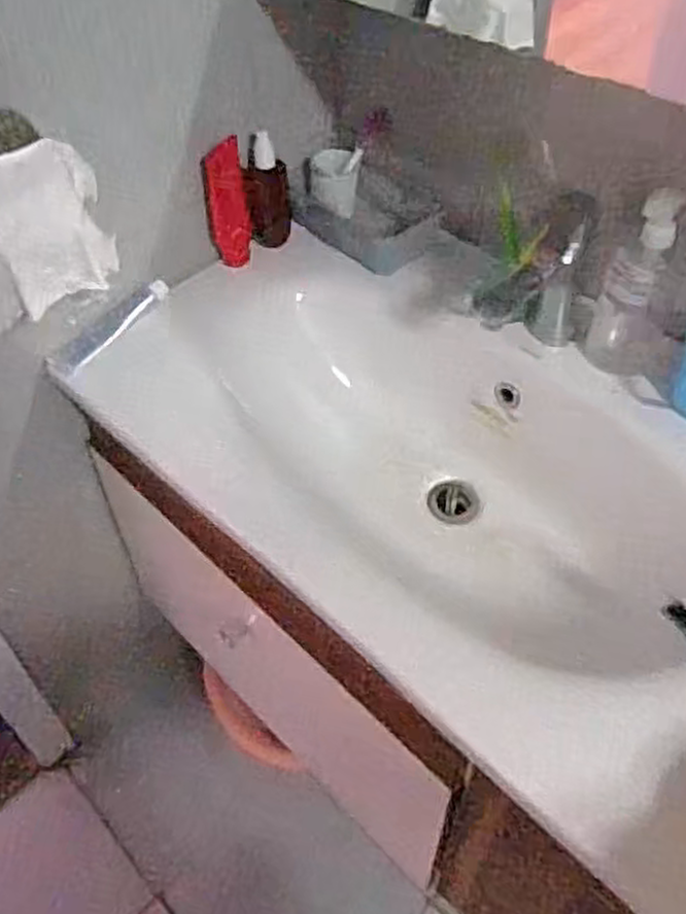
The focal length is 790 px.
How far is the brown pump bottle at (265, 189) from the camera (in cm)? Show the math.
Edge pixels: (260, 129), (276, 248)
Real size ≈ 15.6 cm
Apparent size = √((276 - 260)² + (248 - 129)²) = 120 px
Distance = focal length × real size / apparent size = 790 × 15.6 / 120 = 102.7 cm
